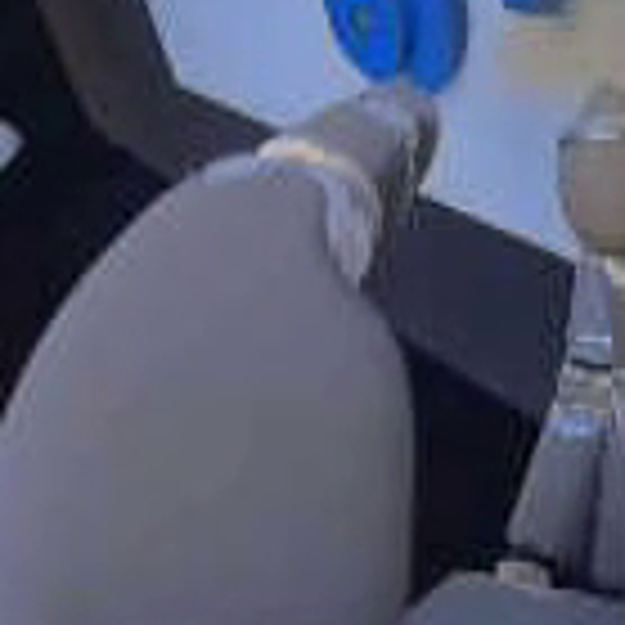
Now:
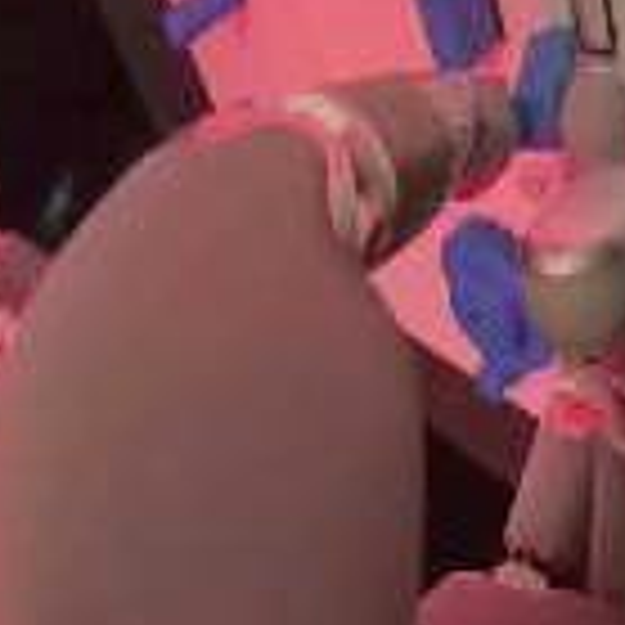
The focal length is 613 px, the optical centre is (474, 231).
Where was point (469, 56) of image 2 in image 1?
out of view
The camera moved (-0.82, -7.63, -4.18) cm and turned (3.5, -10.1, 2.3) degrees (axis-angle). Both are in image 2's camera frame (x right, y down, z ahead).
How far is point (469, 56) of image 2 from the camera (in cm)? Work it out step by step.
In image 1: out of view, so can't triangulate
Estimated depth ≈ 16.1 cm
